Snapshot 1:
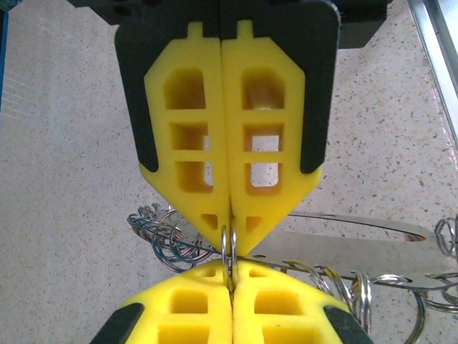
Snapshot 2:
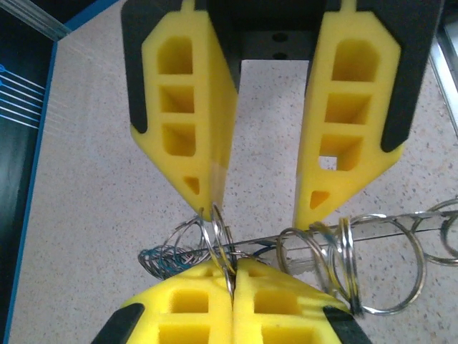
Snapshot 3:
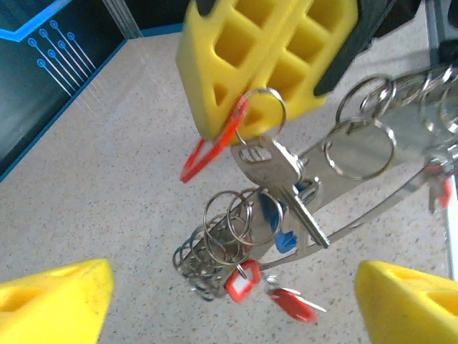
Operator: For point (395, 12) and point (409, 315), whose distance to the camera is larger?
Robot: Point (395, 12)
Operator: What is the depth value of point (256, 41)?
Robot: 3 inches
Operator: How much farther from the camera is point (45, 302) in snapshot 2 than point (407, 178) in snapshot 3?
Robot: 7 inches
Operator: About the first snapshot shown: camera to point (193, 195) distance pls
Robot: 3 inches
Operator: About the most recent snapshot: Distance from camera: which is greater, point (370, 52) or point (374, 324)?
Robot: Point (370, 52)
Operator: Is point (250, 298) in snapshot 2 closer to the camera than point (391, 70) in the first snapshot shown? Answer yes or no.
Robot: Yes
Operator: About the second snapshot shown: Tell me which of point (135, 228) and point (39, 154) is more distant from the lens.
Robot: Point (39, 154)
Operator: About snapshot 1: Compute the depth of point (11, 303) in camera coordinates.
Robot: 18 inches
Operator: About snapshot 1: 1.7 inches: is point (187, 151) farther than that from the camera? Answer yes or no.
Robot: Yes
